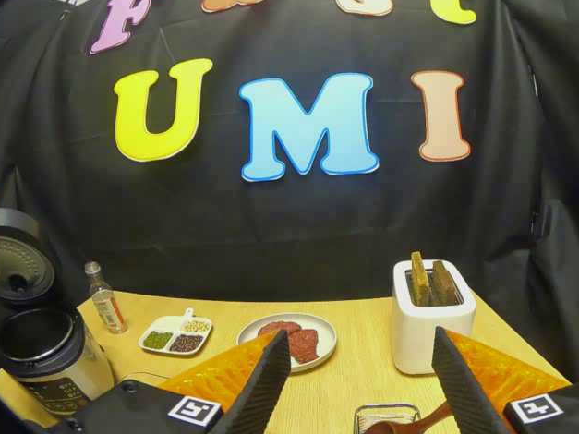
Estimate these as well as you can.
Question: Tell me the distance between the small divided dish near 175,334 and the point at 317,145. No need to be exact.
Answer: About 65 cm, straight-line.

Question: When you look at this photo, can you tell me which of the two, the small divided dish near 175,334 or the wooden table near 340,417, is positioned farther away from the camera that took it?
Answer: The more distant is the small divided dish.

Question: Could you estimate how far the point at 464,80 is from the camera? No need to be exact.
Answer: 74 cm.

Question: how far past the point at 380,336 is the point at 261,90, depth-wise
No need to be exact.
Answer: Estimated 23 cm.

